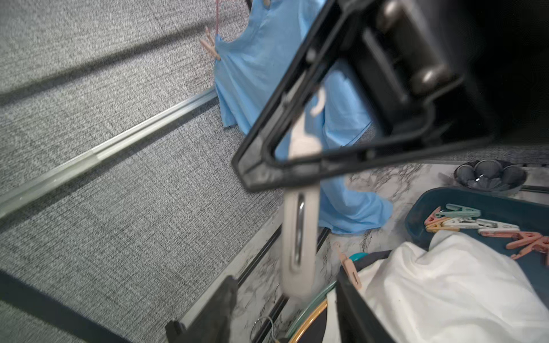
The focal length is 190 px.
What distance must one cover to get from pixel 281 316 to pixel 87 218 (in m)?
0.52

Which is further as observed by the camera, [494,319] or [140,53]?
[140,53]

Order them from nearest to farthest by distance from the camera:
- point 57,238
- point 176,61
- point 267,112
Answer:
point 267,112 < point 57,238 < point 176,61

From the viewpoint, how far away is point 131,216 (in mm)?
517

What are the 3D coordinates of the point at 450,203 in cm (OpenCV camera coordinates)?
(39.6, 6.2, 44.5)

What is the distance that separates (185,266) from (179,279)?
39 mm

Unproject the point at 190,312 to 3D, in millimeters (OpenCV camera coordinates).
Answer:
(-267, 381, 564)

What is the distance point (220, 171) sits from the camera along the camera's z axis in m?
0.67

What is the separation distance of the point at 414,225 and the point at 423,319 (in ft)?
0.82

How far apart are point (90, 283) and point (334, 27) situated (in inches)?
28.02

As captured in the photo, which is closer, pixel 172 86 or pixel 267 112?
pixel 267 112

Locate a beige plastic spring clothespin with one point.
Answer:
(298, 237)

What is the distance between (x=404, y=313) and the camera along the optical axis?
0.806 ft

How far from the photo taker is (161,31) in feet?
1.69

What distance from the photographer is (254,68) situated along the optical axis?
408mm

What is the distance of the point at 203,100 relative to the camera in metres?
0.56

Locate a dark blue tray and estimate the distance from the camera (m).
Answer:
(431, 202), 0.457 m

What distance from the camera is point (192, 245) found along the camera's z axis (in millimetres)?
623

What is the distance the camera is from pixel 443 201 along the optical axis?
45.4 centimetres
